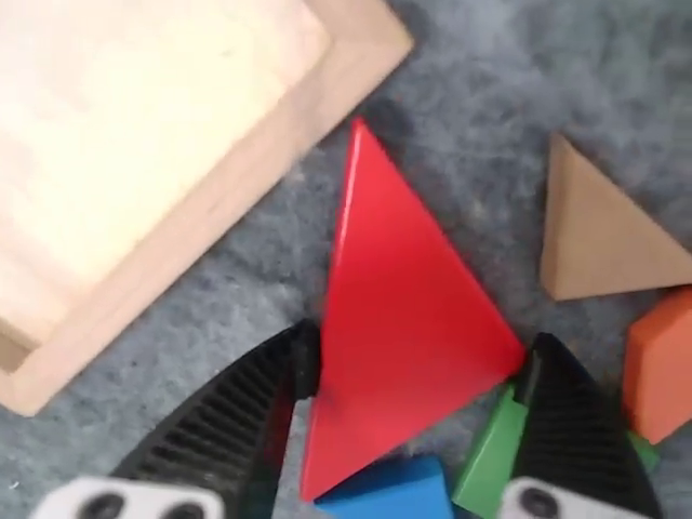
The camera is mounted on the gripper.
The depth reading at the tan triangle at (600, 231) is 9.8 centimetres.
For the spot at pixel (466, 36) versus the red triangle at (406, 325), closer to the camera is the spot at pixel (466, 36).
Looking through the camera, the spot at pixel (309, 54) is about 9.0 centimetres away.
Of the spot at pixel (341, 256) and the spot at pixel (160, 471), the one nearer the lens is the spot at pixel (160, 471).
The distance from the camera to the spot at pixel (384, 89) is 9.5 centimetres.
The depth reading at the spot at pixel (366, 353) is 11.3 centimetres.
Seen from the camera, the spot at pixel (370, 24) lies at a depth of 8.6 centimetres.
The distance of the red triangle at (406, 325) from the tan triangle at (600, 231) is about 4.5 centimetres.
